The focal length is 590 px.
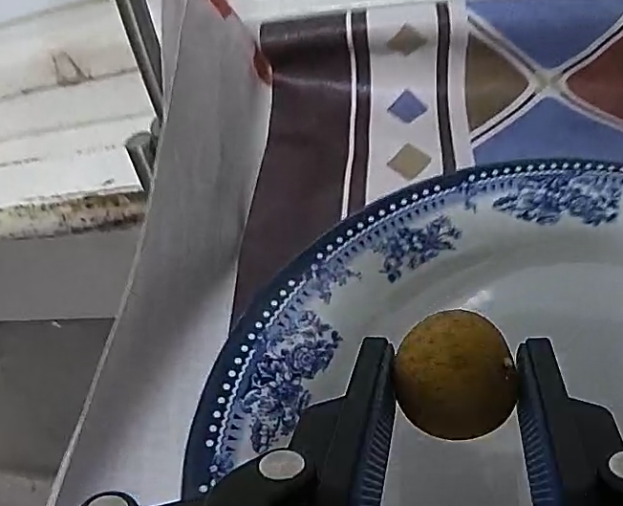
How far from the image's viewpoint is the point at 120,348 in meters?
0.15

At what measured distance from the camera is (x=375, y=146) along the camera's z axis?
9.35 inches

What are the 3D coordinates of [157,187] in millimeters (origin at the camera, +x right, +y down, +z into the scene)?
(-44, -18, 161)

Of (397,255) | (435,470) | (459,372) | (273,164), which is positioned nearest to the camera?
(459,372)

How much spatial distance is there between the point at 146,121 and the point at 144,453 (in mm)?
182

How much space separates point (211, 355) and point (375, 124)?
125 millimetres

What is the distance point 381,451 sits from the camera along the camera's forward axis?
0.333 ft

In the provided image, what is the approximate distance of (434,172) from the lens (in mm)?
220

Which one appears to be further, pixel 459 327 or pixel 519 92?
pixel 519 92

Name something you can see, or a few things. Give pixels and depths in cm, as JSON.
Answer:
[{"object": "blue-and-white plate", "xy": [539, 208], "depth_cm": 18.9}, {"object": "small brownish-yellow round fruit", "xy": [456, 384], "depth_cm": 10.6}]

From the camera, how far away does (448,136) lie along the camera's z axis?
0.773 ft

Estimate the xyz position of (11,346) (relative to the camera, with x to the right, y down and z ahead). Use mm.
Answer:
(-134, 42, 233)

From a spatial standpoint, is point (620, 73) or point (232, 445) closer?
point (232, 445)

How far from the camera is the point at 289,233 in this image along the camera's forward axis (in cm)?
20.9

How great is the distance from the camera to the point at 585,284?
0.17 metres

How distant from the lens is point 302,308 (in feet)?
0.58

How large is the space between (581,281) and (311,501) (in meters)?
0.13

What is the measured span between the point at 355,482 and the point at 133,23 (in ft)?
0.49
